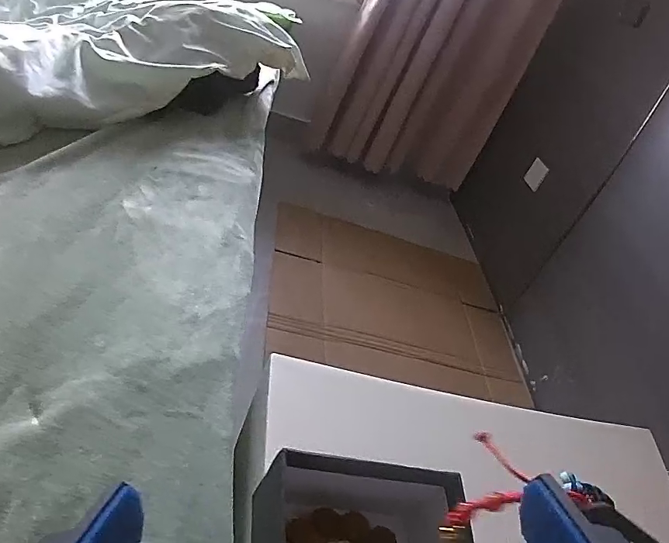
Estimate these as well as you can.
The range from the camera to the white table located at (x=379, y=402) is 34.1 cm.
Pixel (x=569, y=36) is at a depth of 130.6 cm.
The camera sees pixel (x=1, y=307) at a depth of 27.6 cm.
In this image, the depth of the black jewelry box located at (x=271, y=542) is roughly 18.1 cm.
Of pixel (x=428, y=84) and pixel (x=583, y=175), the one nearer the lens is pixel (x=583, y=175).
From where the picture was taken, pixel (x=43, y=22) is about 69.3 cm away.
